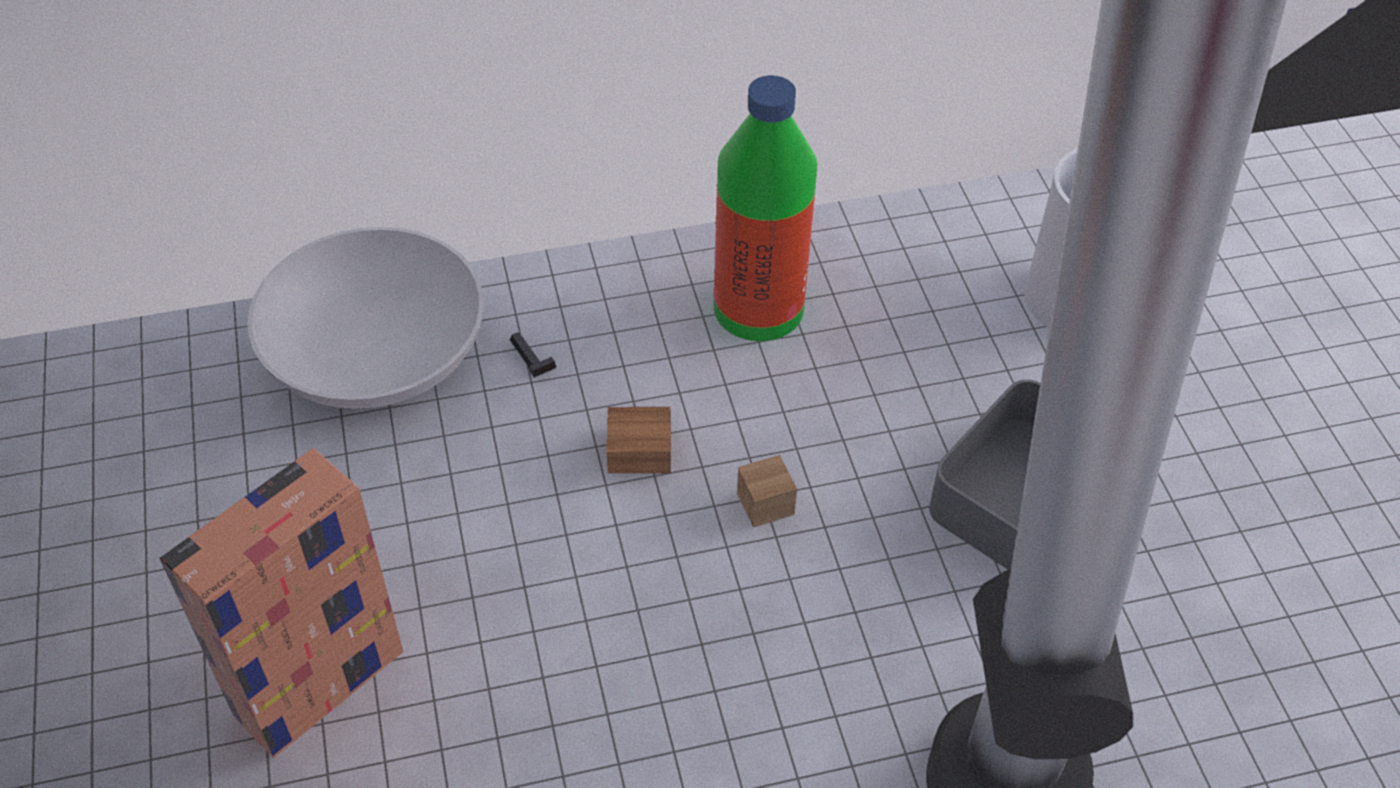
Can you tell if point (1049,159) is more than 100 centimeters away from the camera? Yes
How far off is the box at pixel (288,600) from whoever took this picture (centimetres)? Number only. 80.6
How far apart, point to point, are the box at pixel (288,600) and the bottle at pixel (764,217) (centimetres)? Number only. 39.0
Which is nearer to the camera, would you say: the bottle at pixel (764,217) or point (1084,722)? point (1084,722)
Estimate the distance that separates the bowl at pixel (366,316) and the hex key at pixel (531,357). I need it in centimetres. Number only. 12.7
